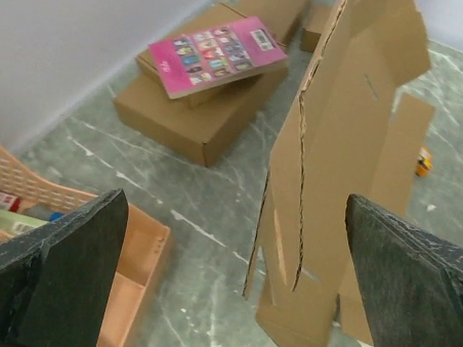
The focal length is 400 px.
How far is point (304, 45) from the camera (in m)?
0.789
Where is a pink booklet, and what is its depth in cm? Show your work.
Position in the image: (211, 57)
Opposite edges: (159, 72), (273, 39)
Size in the image = √((273 - 159)² + (72 - 39)²) = 119 px
Actual size ≈ 19.6 cm
Distance = focal length · actual size / size in the image = 400 · 19.6 / 119 = 65.9 cm
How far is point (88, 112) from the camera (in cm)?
71.4
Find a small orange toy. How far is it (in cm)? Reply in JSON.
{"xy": [425, 165], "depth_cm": 61.5}
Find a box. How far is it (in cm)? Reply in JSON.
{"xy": [340, 146], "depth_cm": 47.9}
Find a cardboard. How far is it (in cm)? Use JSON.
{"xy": [202, 132], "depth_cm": 60.5}
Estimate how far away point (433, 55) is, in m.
0.789
